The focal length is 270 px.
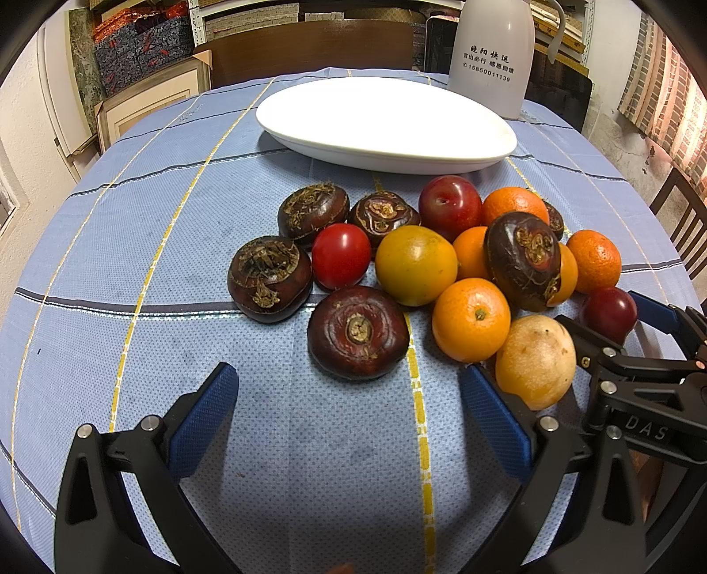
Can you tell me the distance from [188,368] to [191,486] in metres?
0.058

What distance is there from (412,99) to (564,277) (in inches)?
12.02

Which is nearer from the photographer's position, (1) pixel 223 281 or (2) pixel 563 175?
(1) pixel 223 281

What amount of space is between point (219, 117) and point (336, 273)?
0.353 meters

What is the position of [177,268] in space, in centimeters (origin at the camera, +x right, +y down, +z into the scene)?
(-10.9, -1.4, 14.7)

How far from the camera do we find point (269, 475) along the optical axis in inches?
3.47

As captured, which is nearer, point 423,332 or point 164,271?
point 423,332

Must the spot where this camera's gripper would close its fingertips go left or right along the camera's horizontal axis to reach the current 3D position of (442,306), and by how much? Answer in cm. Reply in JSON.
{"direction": "right", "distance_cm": 3.6}

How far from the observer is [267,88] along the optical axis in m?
0.379

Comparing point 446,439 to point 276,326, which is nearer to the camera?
point 446,439

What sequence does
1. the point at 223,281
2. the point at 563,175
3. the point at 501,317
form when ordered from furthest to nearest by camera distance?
the point at 563,175, the point at 223,281, the point at 501,317

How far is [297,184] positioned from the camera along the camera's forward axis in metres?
0.188

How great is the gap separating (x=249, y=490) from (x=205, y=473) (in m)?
0.022

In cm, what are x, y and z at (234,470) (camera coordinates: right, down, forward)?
(-4.8, 7.5, 8.8)

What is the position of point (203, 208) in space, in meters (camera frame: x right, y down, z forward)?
(-0.112, -0.063, 0.179)

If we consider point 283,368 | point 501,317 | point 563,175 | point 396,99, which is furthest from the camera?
point 396,99

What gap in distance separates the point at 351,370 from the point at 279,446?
45mm

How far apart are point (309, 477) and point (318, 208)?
127 mm

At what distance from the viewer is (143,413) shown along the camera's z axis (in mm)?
97

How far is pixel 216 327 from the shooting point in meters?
0.125

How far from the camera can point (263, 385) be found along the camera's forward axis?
4.35 inches

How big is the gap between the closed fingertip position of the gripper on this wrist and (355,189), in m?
0.121

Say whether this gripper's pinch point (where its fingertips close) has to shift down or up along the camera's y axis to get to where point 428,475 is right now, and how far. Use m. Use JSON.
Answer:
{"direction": "down", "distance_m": 0.040}

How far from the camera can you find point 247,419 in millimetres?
101

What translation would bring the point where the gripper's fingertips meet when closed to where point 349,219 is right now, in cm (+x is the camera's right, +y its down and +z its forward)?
(0.0, -7.3, 1.3)

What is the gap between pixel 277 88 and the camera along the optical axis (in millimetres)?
369

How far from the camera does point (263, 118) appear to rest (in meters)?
0.191
